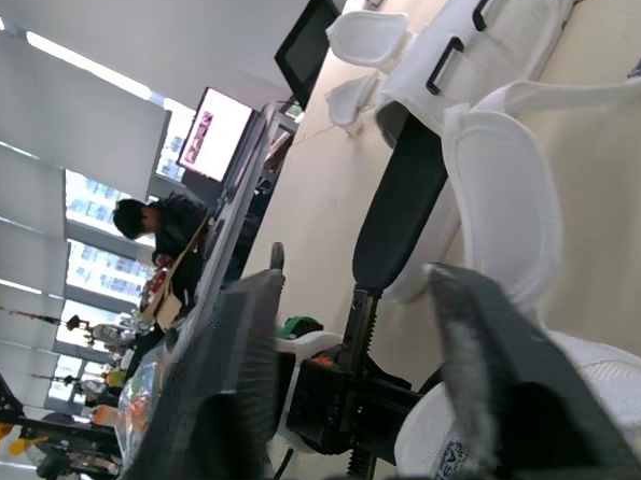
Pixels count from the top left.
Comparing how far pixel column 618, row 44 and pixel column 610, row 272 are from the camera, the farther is pixel column 618, row 44.
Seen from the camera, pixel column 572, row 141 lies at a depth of 21 cm.
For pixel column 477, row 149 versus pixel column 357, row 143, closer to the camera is pixel column 477, row 149.
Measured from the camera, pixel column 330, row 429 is 19 cm away.
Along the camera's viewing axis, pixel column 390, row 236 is 28 cm out.
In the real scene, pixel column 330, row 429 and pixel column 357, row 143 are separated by 35 cm, point to point.
